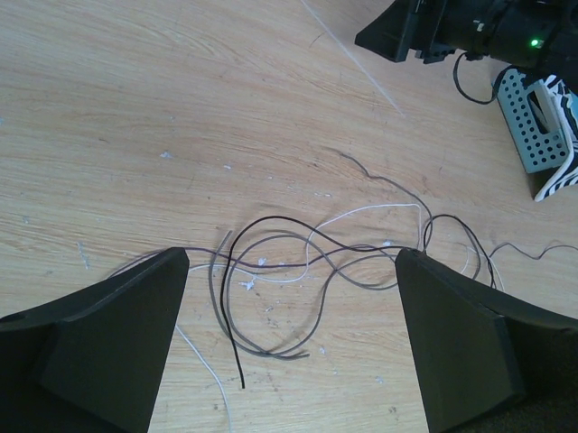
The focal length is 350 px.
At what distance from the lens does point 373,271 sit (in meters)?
0.451

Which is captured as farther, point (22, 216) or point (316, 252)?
point (316, 252)

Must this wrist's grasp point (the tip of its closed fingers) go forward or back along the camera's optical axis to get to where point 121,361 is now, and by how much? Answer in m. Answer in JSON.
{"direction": "back", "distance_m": 0.056}

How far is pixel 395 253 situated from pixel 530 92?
412 millimetres

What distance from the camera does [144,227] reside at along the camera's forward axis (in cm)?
34.2

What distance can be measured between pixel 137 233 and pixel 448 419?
0.309 meters

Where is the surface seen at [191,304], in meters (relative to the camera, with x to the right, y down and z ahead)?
(-0.097, 0.086, 0.346)

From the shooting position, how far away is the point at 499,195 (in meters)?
0.603

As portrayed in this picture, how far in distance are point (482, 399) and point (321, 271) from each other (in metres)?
0.338

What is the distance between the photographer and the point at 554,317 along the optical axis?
0.075 metres

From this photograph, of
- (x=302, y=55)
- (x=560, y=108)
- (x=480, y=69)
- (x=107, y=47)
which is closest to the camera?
(x=107, y=47)

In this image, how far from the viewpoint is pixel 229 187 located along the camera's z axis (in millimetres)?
391

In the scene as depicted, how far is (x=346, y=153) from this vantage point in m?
0.475

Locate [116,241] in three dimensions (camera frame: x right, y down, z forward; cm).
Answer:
(-16.2, 2.3, 32.9)

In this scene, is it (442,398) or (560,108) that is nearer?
(442,398)

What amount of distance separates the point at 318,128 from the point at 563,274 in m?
0.534

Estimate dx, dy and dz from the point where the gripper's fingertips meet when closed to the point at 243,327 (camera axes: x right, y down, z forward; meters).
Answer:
(-0.041, 0.096, 0.213)

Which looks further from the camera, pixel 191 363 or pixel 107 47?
pixel 107 47

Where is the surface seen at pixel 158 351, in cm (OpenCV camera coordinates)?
(-4.4, 4.5, 11.8)

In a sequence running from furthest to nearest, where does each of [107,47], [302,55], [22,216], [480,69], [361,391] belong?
1. [480,69]
2. [302,55]
3. [361,391]
4. [107,47]
5. [22,216]

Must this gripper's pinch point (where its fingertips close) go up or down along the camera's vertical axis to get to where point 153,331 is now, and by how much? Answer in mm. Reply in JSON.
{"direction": "down", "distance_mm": 19}

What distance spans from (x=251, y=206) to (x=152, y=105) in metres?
0.150

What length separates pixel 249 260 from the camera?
0.382m

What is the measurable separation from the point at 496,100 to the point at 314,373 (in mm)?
602

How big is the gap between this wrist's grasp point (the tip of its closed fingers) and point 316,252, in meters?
0.275

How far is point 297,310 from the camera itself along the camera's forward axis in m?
0.393

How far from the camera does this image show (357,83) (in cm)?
51.3
